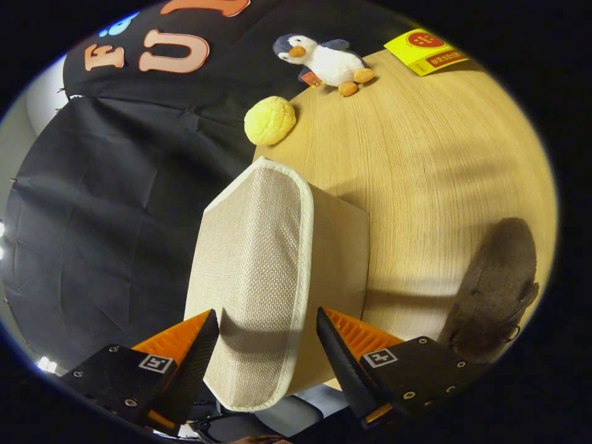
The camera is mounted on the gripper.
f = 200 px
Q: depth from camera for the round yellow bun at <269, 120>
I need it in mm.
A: ~453 mm
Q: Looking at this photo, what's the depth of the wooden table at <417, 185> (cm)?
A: ~22.0 cm
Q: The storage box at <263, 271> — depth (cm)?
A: ~12.5 cm
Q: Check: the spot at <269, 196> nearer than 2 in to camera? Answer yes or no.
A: No
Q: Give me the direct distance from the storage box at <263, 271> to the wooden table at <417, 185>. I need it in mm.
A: ~220 mm
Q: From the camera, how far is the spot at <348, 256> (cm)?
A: ~20.6 cm
